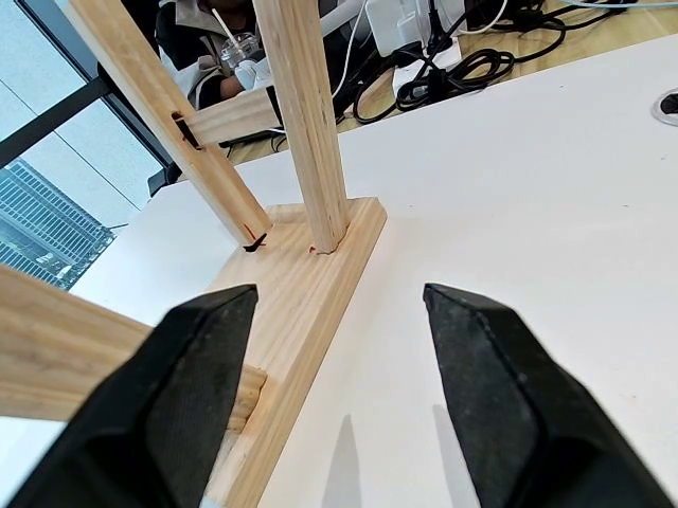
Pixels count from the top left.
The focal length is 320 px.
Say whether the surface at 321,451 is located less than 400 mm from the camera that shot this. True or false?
true
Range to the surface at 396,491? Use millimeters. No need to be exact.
154
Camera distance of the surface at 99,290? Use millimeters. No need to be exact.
469
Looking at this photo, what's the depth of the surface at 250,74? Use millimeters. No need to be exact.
625
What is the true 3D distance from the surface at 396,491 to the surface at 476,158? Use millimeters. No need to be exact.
267
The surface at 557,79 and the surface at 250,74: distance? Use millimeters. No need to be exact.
532
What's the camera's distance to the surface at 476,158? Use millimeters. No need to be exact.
291
